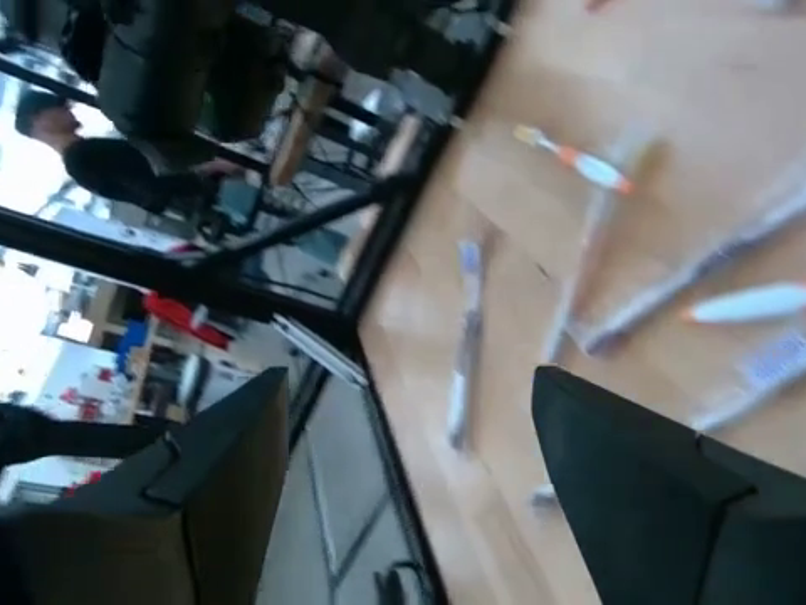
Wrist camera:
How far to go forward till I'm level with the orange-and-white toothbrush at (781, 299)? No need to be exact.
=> 13 centimeters forward.
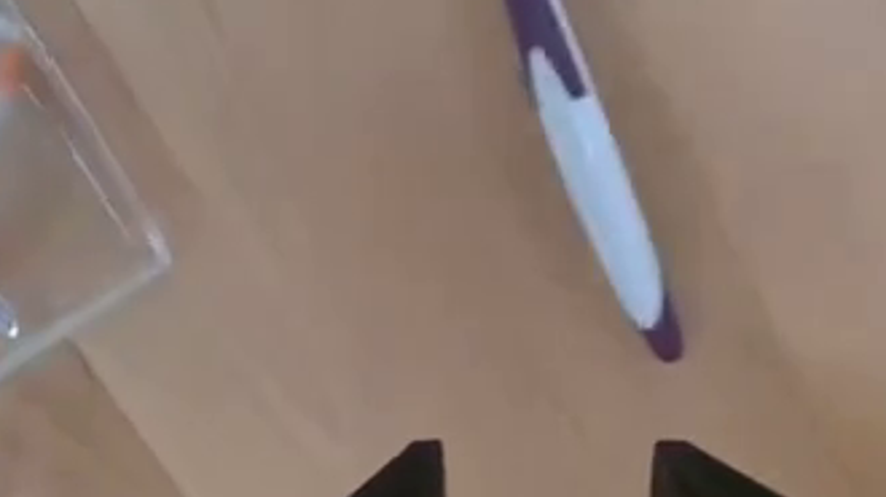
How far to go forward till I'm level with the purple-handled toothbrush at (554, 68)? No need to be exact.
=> 8 centimeters forward.
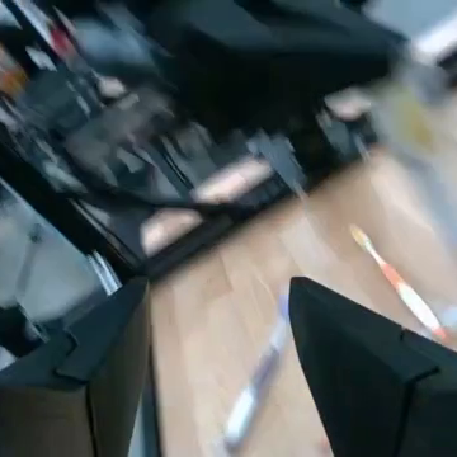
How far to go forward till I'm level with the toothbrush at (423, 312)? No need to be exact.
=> 24 centimeters forward.
